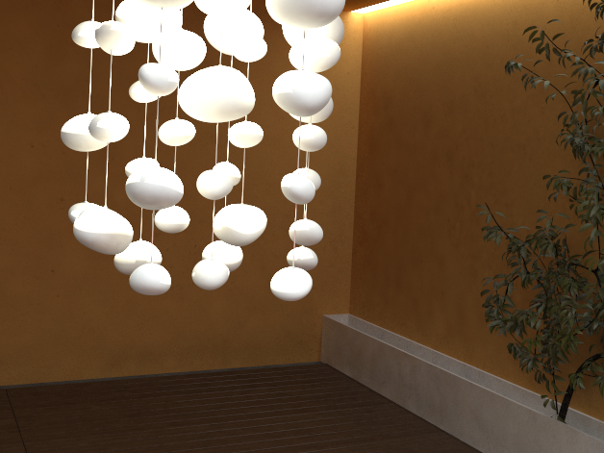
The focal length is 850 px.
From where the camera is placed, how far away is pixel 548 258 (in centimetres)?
500

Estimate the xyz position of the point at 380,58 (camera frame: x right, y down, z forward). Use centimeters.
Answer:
(64, -139, 695)

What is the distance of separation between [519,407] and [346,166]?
302 cm

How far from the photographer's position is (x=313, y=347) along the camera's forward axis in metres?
7.35

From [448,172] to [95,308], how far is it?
283cm

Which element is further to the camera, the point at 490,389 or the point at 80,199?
the point at 80,199

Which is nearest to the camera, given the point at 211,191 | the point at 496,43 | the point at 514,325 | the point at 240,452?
the point at 211,191

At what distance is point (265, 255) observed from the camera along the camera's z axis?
7.10m

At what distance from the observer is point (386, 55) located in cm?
686

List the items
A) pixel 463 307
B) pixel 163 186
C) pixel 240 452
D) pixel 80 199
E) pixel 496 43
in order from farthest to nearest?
pixel 80 199 > pixel 463 307 > pixel 496 43 > pixel 240 452 > pixel 163 186

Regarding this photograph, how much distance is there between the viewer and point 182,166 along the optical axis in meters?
6.75

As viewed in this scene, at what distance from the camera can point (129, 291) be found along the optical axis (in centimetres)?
669

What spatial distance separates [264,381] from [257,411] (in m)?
0.76

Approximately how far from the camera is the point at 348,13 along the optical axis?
23.5 ft

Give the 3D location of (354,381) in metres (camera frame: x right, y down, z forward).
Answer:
(0.41, 1.21, 6.74)

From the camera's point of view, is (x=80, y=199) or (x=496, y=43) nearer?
(x=496, y=43)

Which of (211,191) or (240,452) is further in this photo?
(240,452)

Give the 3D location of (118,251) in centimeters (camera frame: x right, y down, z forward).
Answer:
(-37, 5, 176)

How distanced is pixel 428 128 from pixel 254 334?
226 cm

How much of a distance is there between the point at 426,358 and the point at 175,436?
1.91 m

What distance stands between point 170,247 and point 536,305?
3.24 metres

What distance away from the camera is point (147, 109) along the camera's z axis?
260 inches

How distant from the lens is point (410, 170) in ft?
21.3
